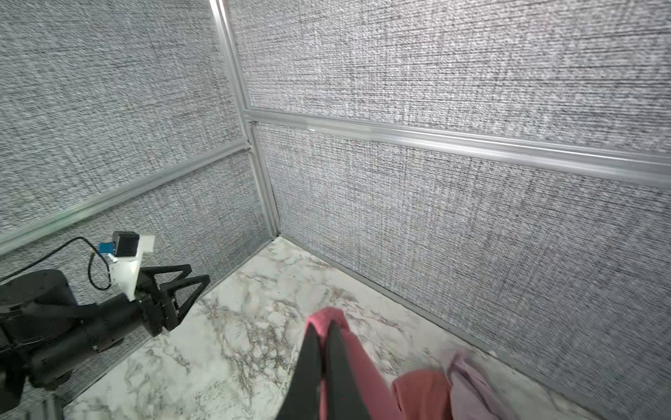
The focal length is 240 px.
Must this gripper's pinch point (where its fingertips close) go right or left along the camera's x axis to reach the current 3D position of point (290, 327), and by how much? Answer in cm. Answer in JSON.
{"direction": "left", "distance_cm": 10.1}

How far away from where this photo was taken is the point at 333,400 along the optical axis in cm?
5.8

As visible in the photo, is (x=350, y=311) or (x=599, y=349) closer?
(x=599, y=349)

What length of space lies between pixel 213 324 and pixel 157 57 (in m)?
0.693

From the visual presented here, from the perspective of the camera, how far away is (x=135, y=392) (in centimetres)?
57.6

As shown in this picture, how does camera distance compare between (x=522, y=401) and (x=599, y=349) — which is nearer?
(x=599, y=349)

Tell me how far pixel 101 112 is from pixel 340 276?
0.749m

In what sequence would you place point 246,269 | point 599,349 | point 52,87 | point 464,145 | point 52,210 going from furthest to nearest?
point 246,269 > point 52,210 > point 52,87 > point 599,349 > point 464,145

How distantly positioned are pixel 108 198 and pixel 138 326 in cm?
38.1

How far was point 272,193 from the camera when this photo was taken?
0.915m

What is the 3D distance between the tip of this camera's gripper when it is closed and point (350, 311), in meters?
0.648

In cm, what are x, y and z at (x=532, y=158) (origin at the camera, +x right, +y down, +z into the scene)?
(31.5, -6.2, 35.9)

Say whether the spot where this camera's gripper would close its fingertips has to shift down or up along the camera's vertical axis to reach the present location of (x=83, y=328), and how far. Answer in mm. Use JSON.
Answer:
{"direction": "down", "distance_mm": 103}

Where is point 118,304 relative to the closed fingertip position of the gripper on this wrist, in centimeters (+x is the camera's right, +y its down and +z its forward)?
(-29.4, 8.6, 23.9)

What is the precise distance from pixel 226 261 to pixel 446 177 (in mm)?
791

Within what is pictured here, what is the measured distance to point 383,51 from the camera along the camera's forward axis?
1.408 feet

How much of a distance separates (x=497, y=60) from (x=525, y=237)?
0.945 ft

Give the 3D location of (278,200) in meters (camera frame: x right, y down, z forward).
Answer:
(-0.189, -0.006, 0.917)

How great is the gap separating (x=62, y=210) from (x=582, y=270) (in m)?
1.026

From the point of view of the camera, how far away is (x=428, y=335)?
2.006ft

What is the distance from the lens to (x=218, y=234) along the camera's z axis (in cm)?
83.4

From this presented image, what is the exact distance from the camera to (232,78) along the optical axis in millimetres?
715

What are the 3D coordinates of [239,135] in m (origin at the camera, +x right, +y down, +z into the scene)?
(-0.297, -0.211, 0.804)

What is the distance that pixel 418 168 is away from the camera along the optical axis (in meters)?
0.491

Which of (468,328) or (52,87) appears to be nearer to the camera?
(52,87)

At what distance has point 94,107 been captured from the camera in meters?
0.523

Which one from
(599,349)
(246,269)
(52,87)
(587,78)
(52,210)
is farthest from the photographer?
(246,269)
